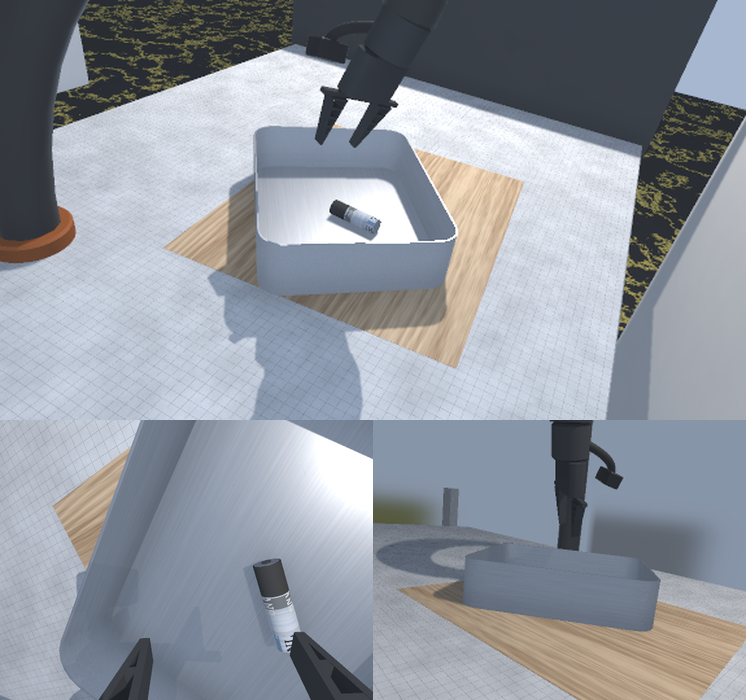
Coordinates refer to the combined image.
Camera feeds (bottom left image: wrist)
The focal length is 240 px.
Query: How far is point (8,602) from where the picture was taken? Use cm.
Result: I'd estimate 30.8 centimeters.
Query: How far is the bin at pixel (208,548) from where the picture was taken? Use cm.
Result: I'd estimate 20.5 centimeters.
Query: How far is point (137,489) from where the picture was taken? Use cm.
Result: I'd estimate 16.5 centimeters.
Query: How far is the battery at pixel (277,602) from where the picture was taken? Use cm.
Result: I'd estimate 17.6 centimeters.
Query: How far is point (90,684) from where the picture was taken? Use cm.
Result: I'd estimate 19.9 centimeters.
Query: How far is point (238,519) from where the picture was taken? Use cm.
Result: I'd estimate 19.2 centimeters.
